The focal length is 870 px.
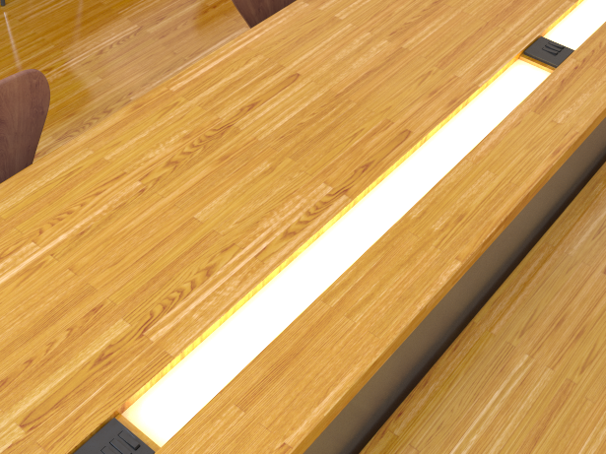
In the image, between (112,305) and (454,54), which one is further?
(454,54)

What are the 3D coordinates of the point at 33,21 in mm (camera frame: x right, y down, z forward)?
(-977, -746, 3066)

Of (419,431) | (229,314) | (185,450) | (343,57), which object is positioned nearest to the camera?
(185,450)

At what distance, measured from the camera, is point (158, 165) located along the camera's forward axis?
1690 millimetres

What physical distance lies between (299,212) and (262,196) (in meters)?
0.08

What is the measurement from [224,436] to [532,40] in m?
1.30

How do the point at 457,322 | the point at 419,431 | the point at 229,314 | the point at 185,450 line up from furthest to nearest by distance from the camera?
the point at 457,322 → the point at 419,431 → the point at 229,314 → the point at 185,450

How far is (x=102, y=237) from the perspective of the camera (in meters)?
1.54

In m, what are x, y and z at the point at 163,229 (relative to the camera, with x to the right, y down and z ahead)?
(-0.25, 0.01, 1.57)

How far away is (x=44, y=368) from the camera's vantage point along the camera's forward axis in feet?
4.39

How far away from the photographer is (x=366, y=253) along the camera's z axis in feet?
5.19

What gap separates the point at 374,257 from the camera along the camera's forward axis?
1.58 metres

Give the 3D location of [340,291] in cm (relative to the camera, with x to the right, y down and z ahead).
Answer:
(6, 11, 151)

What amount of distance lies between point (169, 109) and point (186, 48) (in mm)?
1275

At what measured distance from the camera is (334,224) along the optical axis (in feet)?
5.43

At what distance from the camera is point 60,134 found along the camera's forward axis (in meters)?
2.64

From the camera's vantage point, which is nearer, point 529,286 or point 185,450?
point 185,450

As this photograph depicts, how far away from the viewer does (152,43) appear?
303 cm

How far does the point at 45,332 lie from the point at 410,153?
2.71 ft

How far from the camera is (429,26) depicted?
2135 millimetres

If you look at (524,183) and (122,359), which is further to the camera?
(524,183)

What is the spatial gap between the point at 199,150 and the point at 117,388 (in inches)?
22.6

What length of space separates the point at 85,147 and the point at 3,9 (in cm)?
167
